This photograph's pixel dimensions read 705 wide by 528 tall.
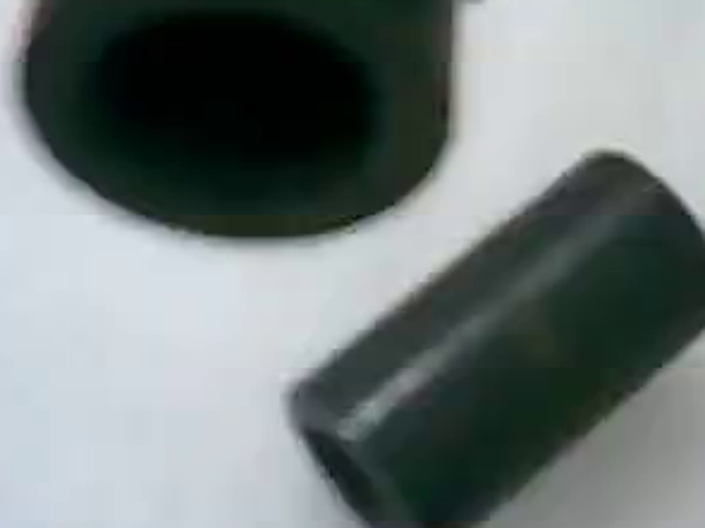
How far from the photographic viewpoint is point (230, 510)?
0.244m

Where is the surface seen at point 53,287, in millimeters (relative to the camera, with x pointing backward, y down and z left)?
(-228, 5, 60)

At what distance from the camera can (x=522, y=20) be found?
19.9 centimetres

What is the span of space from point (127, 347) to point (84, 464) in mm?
31

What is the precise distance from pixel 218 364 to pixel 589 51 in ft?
0.327

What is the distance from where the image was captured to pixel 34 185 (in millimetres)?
221

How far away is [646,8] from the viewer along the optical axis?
0.644 ft

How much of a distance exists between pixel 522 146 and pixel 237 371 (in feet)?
0.251

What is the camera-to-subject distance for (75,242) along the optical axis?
22.4cm

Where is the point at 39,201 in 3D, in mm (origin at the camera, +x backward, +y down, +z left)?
(-222, -12, 60)

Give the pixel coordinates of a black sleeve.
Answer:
(235, 87)

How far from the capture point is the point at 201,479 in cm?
24.2

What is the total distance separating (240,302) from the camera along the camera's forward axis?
8.89 inches

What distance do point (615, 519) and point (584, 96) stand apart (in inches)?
3.82

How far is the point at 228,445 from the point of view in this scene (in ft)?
0.782
